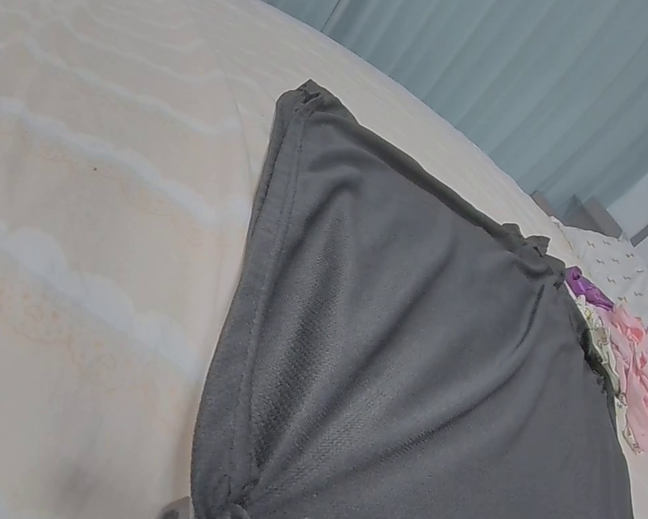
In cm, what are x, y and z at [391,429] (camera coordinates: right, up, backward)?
(3.4, -7.5, -15.3)

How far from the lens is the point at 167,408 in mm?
95

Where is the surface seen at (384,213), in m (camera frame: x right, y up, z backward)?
(0.047, 0.035, -0.282)

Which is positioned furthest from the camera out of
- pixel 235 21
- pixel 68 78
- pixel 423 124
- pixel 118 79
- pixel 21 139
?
pixel 423 124

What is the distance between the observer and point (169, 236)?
0.141 metres

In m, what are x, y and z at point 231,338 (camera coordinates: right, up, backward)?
(-0.033, -0.029, -0.123)

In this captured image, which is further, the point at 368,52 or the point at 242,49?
the point at 368,52

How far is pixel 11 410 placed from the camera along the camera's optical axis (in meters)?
0.065

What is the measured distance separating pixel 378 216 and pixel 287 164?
80 millimetres

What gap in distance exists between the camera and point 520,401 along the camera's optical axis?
0.252 meters

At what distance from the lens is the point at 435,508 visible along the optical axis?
0.151m

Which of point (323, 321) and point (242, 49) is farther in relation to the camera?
point (242, 49)

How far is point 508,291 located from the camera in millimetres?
356

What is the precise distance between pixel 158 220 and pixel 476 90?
5.799 feet

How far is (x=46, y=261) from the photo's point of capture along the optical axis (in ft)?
0.319

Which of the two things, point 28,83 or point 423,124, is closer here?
point 28,83

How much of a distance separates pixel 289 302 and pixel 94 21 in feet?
1.151

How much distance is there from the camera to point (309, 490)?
114 mm

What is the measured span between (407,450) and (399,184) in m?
0.256

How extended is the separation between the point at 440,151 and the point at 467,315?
0.525 metres

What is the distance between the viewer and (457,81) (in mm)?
1539

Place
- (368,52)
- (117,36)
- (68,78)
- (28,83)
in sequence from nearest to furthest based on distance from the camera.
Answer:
(28,83) → (68,78) → (117,36) → (368,52)

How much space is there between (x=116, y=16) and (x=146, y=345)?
1.323ft
